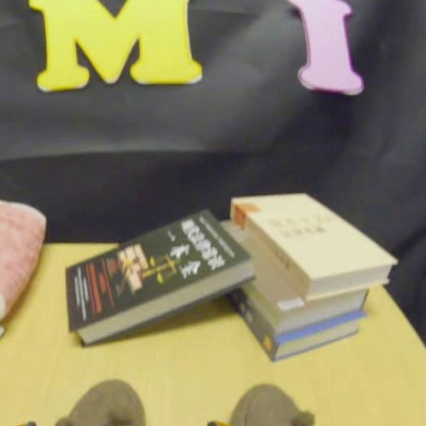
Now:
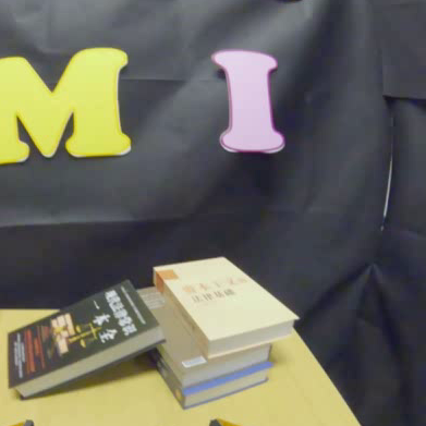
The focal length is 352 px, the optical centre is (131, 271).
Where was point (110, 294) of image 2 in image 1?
[187, 225]
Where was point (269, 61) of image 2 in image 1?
[344, 7]
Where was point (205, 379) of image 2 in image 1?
[298, 326]
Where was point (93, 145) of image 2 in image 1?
[160, 71]
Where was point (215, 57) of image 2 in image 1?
out of view
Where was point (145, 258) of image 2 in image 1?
[213, 195]
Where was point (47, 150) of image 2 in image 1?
[109, 76]
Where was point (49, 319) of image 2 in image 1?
[115, 252]
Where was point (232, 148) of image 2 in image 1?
[310, 85]
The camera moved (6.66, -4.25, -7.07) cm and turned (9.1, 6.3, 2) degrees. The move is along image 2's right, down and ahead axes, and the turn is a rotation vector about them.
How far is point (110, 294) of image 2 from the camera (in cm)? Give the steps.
Same point in image 1: (187, 225)
Lens distortion: too large to triangulate
Depth by eye ~ 63.5 cm
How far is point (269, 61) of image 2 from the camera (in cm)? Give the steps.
Same point in image 1: (344, 7)
Lens distortion: too large to triangulate
Depth by eye ~ 66.8 cm
